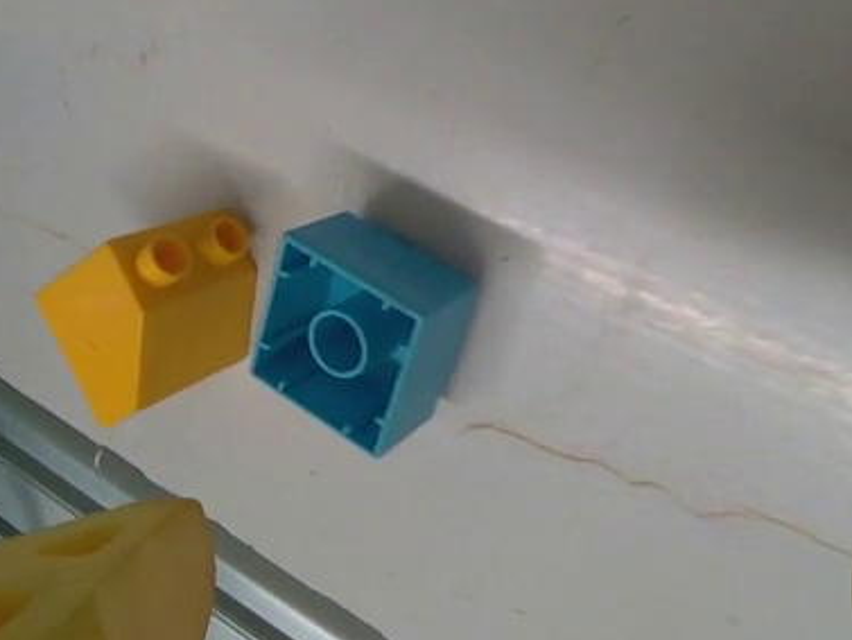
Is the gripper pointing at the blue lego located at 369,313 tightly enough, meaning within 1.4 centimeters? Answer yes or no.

no

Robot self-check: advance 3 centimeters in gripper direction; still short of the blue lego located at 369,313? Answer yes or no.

yes

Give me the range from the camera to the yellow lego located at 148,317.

16.8 centimeters.

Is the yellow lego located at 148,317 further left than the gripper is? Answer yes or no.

yes

